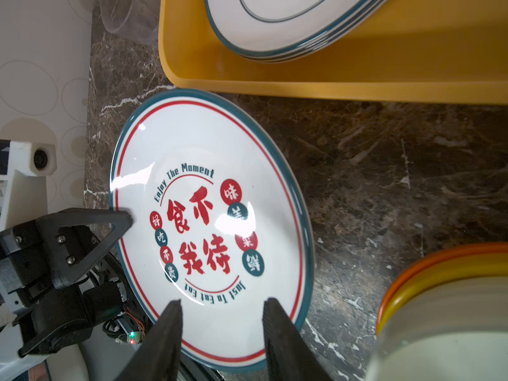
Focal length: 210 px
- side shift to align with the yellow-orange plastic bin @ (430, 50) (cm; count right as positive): 14.1
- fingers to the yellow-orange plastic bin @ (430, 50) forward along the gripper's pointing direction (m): 0.104
